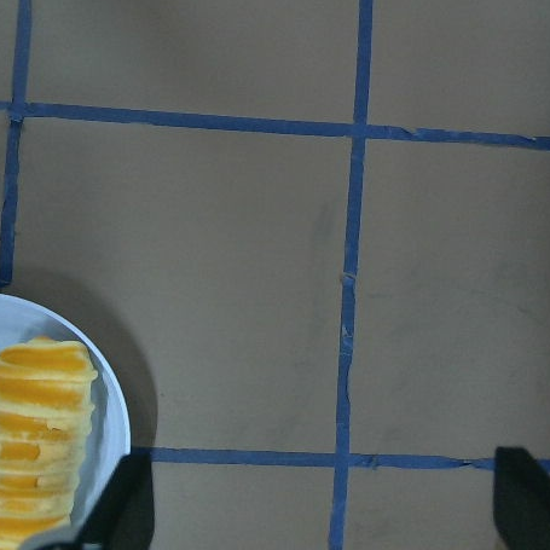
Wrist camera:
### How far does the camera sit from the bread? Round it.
The bread has a depth from the camera of 34 centimeters.

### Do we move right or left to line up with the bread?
To bring the tool in line with the bread, nudge it left.

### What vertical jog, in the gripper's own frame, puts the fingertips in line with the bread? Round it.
Looking through the wrist camera, the vertical separation between the gripper's forward line and the bread is 9 centimeters down.

